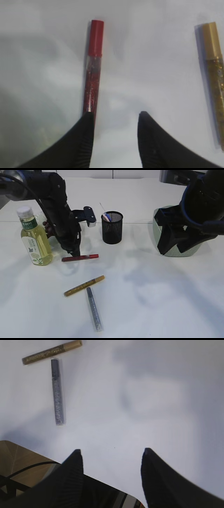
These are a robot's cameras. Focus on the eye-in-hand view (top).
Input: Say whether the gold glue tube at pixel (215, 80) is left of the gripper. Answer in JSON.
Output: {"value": false}
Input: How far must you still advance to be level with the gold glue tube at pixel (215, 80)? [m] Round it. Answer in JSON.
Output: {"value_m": 0.05}
